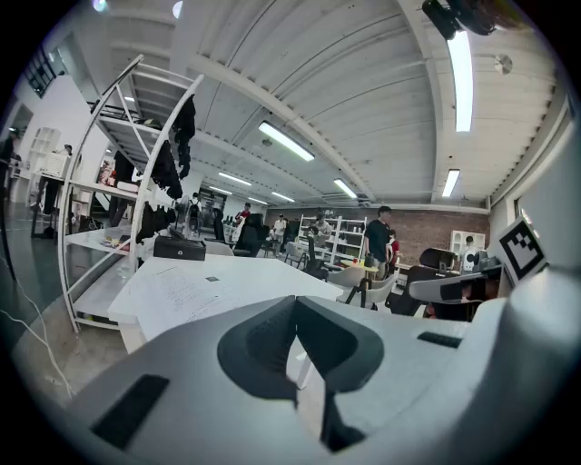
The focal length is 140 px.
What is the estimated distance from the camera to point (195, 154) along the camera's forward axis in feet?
11.315

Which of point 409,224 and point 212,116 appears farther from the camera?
point 409,224

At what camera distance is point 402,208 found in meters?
3.724

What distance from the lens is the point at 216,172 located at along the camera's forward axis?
13.939ft

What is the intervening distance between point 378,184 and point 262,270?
4081 millimetres

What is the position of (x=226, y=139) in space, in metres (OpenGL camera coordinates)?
(-1.598, 2.170, -2.760)

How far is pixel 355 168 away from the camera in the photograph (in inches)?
119.61

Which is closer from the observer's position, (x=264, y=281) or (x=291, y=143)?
(x=264, y=281)

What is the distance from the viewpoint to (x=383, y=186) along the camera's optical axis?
347.2 cm

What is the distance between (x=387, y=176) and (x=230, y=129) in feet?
12.580

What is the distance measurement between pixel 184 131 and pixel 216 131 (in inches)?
88.05

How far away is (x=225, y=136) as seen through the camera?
2643 millimetres

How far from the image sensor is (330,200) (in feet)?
16.293

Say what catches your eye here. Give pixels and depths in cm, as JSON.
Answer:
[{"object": "book", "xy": [181, 293], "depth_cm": 28.4}]

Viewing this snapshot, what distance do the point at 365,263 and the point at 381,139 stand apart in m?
2.128

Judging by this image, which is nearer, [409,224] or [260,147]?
[260,147]

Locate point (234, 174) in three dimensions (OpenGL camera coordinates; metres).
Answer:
(-2.065, 1.940, -4.456)

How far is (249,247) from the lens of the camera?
1.496 metres
